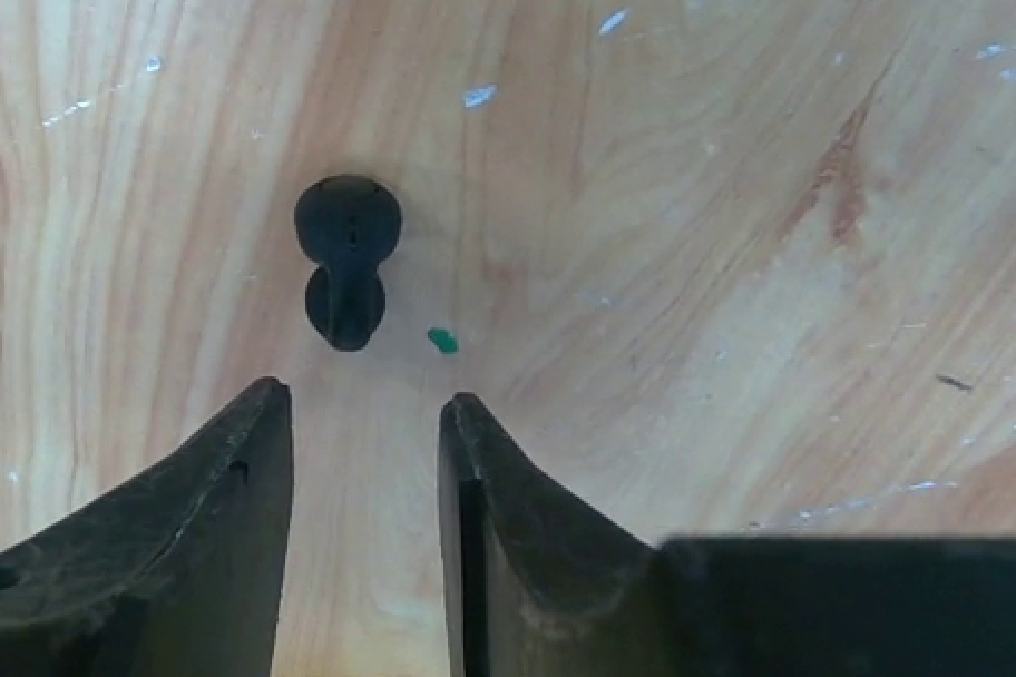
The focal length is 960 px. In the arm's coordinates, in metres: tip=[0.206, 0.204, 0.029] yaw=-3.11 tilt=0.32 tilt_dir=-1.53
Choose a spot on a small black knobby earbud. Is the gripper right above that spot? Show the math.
Small black knobby earbud: at (348, 217)
Going straight down, the gripper lands at: (366, 343)
Error right in the image ≈ -0.001 m
Error up in the image ≈ 0.026 m
Image right, in the arm's axes = (cos(yaw), sin(yaw)) = (cos(-3.11), sin(-3.11)) = (-1.000, -0.032)
Image up, in the arm's axes = (-sin(yaw), cos(yaw)) = (0.032, -1.000)
Move = error right × image right + error up × image up = -0.001 × (-1.000, -0.032) + 0.026 × (0.032, -1.000) = (0.002, -0.026) m
Goal = tip + move = (0.206, 0.204) + (0.002, -0.026) = (0.208, 0.178) m
Length of the move = √(0.002² + (-0.026)²) = 0.026 m
Lined up (within 0.02 m)? 0.026 ≥ 0.02, so no
